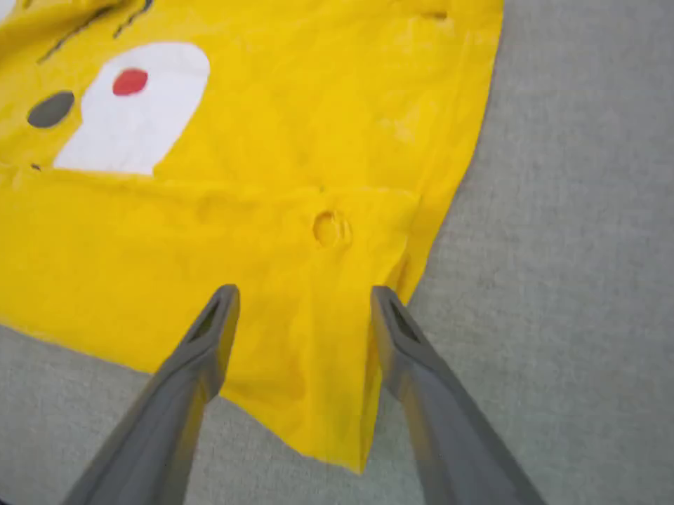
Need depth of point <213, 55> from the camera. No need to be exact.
Estimated at 20 cm.

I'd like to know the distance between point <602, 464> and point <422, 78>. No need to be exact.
approx 18 cm

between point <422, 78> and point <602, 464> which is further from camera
Point <422, 78> is more distant.

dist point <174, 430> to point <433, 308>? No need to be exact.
It's about 11 cm.

